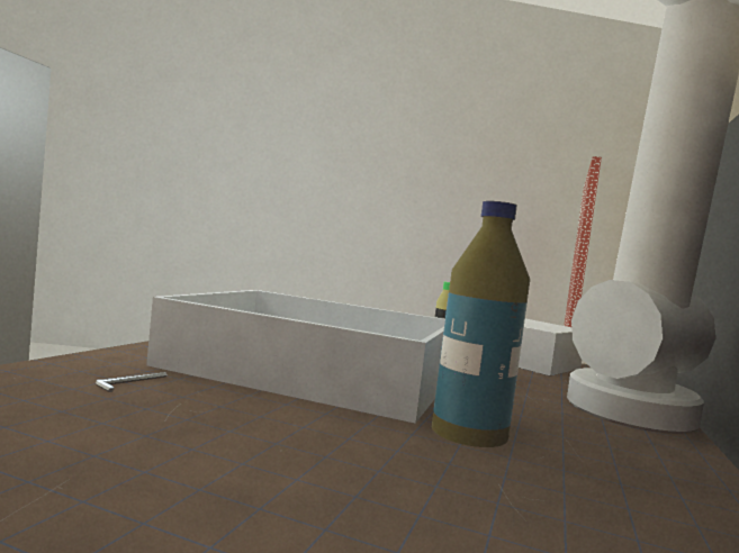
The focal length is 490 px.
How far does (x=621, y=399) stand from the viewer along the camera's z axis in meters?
0.50

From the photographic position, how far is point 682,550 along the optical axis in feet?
0.90

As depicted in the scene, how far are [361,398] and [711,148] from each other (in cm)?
44.2

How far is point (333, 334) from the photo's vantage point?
47.1cm

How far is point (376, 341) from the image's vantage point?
457 mm

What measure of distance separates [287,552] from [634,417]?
0.41 metres

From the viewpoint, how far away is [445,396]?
1.366 ft

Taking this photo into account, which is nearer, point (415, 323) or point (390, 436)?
point (390, 436)

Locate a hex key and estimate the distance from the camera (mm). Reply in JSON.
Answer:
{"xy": [129, 379], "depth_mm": 478}

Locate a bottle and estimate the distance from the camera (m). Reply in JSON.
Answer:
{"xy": [483, 335], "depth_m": 0.398}

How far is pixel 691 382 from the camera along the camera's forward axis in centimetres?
64.2

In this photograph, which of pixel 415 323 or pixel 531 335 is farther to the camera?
pixel 531 335

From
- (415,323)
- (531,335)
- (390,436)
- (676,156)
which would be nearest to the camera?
(390,436)

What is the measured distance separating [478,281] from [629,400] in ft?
0.79

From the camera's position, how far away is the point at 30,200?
1620 mm

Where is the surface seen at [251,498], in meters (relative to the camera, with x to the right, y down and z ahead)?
(-0.068, 0.130, 0.288)

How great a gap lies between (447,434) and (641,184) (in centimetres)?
35.2

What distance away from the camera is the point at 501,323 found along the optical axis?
397 millimetres

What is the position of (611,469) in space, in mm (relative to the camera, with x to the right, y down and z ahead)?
(195, 156, 383)
